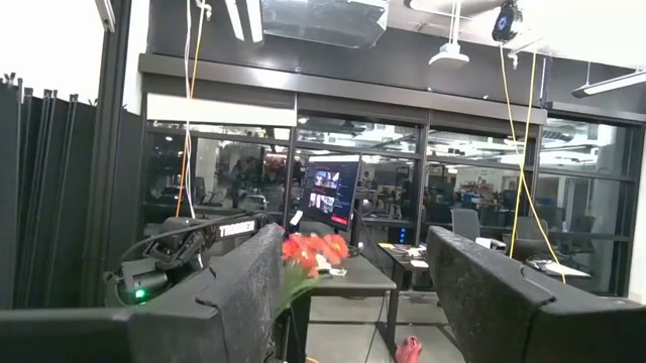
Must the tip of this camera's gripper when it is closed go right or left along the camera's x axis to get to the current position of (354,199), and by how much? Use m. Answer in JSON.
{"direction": "right", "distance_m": 0.087}

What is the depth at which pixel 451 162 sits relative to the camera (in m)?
3.66

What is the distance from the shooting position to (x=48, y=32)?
2.20m

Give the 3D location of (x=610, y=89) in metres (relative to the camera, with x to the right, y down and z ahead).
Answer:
(2.348, -0.774, 2.712)

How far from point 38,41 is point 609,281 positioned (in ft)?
21.42

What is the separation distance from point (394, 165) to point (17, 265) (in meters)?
3.15

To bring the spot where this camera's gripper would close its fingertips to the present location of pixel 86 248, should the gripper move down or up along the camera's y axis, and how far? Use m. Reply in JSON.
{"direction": "down", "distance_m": 0.116}

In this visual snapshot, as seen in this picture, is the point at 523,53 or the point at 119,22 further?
the point at 523,53

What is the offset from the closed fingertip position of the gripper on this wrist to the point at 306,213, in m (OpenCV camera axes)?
(-0.123, 0.136, 1.491)

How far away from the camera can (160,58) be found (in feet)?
10.29

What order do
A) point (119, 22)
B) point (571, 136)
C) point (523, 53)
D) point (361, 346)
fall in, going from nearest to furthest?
point (119, 22) < point (361, 346) < point (523, 53) < point (571, 136)

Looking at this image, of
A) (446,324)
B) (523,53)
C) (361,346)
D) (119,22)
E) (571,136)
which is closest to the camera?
(119,22)

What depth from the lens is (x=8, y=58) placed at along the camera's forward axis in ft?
6.36

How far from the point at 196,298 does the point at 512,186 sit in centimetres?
426.5

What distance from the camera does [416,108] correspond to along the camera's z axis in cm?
351.6

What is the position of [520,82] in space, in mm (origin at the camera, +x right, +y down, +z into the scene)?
(2138, -1116, 3640)

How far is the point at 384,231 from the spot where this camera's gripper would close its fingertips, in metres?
3.53

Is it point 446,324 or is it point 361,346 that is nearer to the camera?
point 361,346

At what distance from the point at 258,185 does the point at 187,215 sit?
79.0cm

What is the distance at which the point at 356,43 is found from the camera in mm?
3188

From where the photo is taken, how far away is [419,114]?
353.5 cm

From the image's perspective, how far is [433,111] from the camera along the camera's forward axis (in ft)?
11.64

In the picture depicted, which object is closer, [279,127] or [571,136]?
[279,127]

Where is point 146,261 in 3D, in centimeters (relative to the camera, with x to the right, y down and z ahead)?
(-28.2, 12.4, 50.1)

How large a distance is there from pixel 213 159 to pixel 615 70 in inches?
186.28

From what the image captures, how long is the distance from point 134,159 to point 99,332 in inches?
119.73

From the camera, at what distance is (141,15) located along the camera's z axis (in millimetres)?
3104
